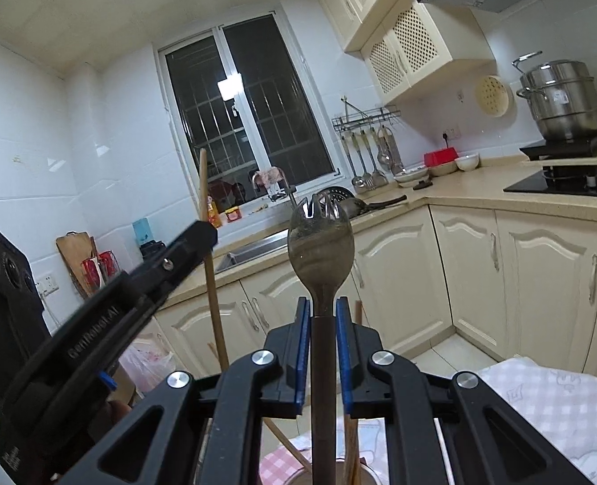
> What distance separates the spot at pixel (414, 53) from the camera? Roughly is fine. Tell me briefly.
1.02 m or so.
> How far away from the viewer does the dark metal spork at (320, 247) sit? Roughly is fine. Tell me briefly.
Roughly 0.12 m from the viewpoint.
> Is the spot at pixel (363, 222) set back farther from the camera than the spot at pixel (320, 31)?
no
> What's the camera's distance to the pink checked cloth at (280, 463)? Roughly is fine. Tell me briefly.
Close to 0.27 m.
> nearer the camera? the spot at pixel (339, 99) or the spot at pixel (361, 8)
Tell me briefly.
It's the spot at pixel (361, 8).
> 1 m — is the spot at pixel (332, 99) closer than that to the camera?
no
